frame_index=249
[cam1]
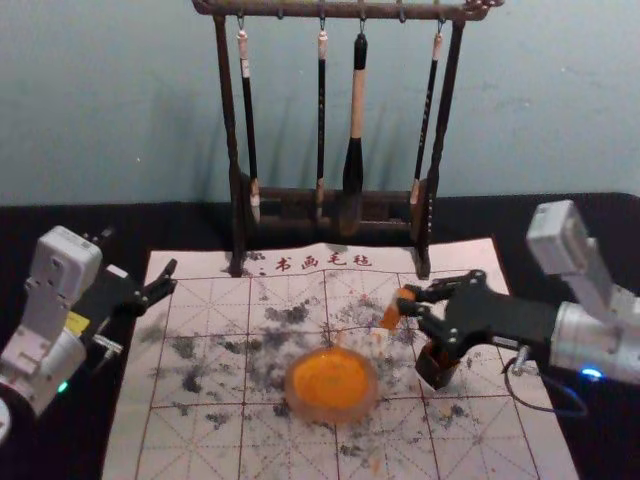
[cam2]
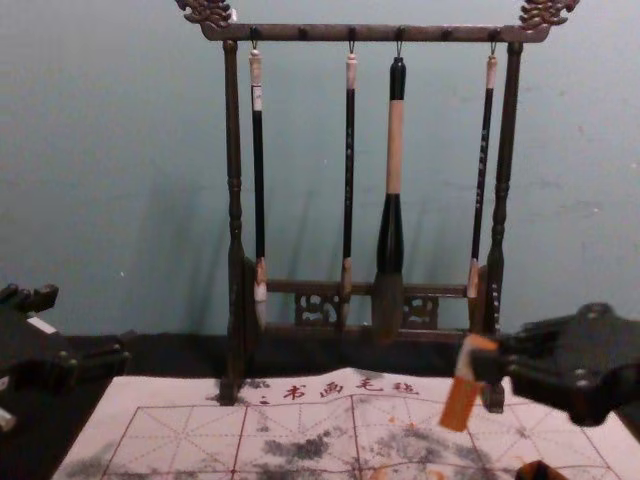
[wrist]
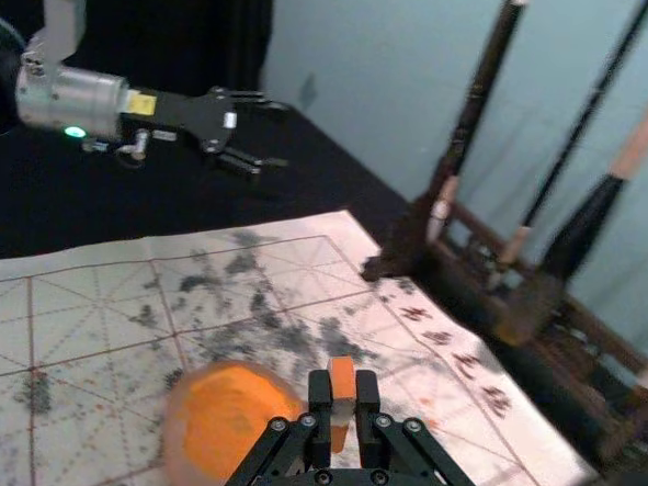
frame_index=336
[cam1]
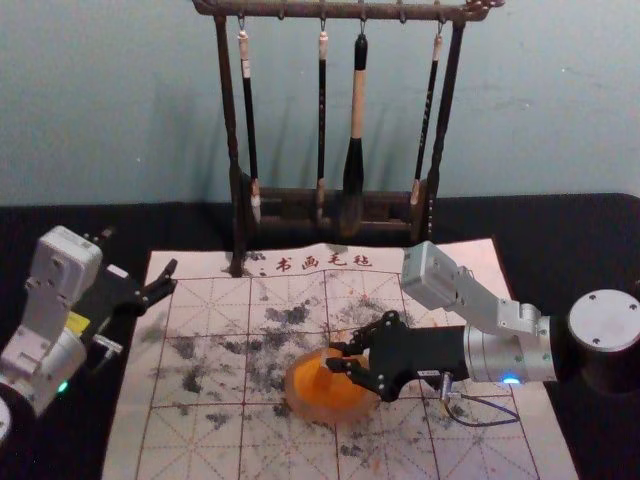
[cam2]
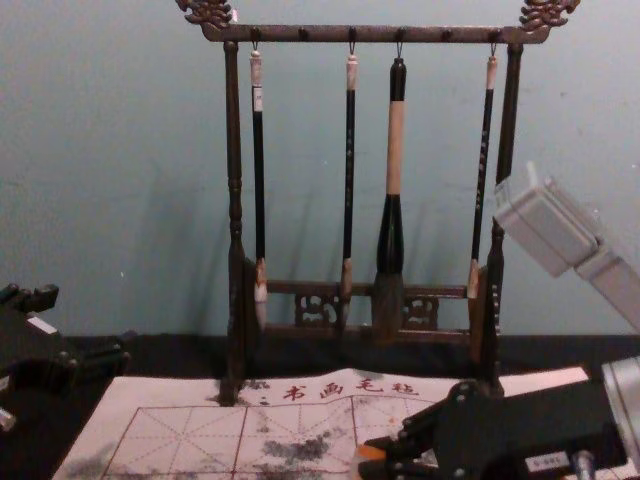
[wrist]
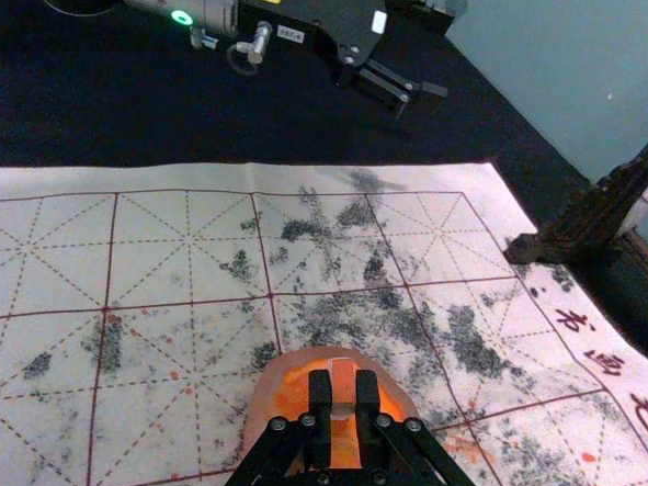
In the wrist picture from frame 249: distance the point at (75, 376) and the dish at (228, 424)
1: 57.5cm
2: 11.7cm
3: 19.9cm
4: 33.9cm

2

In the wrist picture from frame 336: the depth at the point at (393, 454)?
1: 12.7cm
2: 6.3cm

1

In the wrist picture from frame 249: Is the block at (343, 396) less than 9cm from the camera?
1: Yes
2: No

2

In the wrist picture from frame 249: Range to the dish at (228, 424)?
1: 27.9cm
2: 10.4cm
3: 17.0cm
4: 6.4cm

1

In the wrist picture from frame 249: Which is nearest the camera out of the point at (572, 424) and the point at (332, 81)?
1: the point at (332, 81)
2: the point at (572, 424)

2

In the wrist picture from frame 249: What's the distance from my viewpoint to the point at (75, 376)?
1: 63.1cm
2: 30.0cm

2

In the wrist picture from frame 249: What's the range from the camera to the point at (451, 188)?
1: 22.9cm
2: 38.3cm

2

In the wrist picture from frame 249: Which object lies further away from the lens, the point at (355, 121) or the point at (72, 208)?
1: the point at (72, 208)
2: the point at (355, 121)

2

